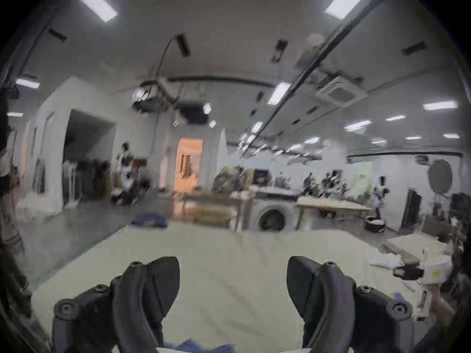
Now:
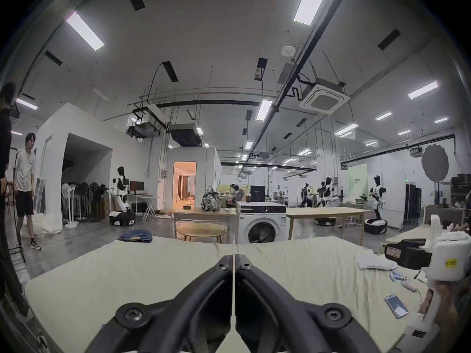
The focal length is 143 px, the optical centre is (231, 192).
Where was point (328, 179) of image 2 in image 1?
[334, 171]
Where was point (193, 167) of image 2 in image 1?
[199, 146]
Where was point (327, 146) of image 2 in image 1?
[335, 138]
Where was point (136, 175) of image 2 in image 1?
[140, 151]
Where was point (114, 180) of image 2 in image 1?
[117, 158]
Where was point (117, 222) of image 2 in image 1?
[119, 201]
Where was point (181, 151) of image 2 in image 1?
[187, 129]
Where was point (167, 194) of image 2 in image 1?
[170, 173]
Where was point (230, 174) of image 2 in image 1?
[233, 154]
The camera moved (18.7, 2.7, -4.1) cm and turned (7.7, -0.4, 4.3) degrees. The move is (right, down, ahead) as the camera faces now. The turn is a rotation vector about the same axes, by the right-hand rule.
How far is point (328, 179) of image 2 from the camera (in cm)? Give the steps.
Match in image 1: (334, 171)
Lens distortion: too large to triangulate
Depth ~ 398.9 cm
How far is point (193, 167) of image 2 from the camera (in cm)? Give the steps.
Match in image 1: (199, 146)
Lens distortion: small
Corrected for the turn = (199, 146) rotated by (-7.7, 0.4, -4.3) degrees = (199, 169)
Parallax in x = 199 - 193 = 6 px, too small to triangulate
Depth ~ 686.2 cm
